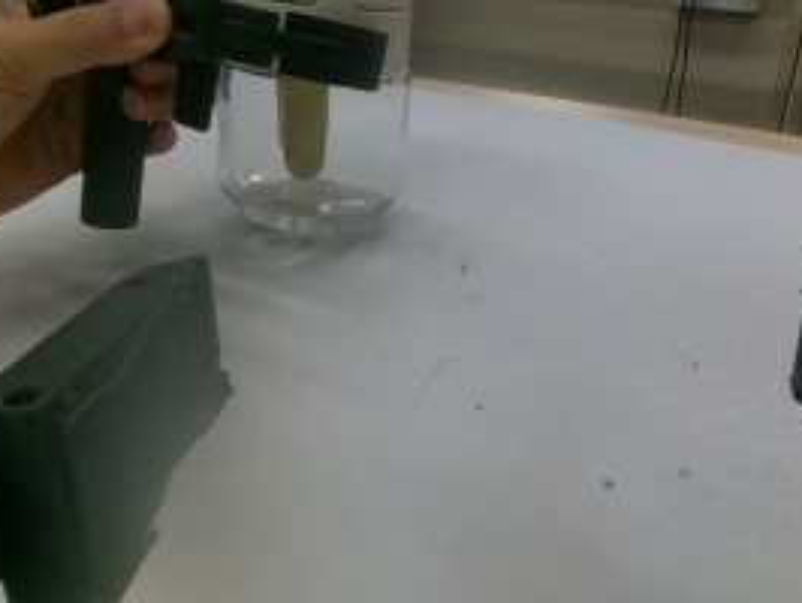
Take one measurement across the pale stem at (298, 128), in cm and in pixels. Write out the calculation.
Real size ≈ 2.0 cm
Edges: (278, 128), (327, 128)
Apparent size = 327 - 278 = 49 px
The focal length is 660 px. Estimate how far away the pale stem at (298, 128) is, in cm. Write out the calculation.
Distance = focal length * real size / apparent size = 660 * 2.0 / 49 = 26.9 cm
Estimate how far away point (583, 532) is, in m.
0.166
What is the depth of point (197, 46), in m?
0.215
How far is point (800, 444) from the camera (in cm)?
19.0
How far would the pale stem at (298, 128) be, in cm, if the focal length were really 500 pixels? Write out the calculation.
Distance = focal length * real size / apparent size = 500 * 2.0 / 49 = 20.4 cm
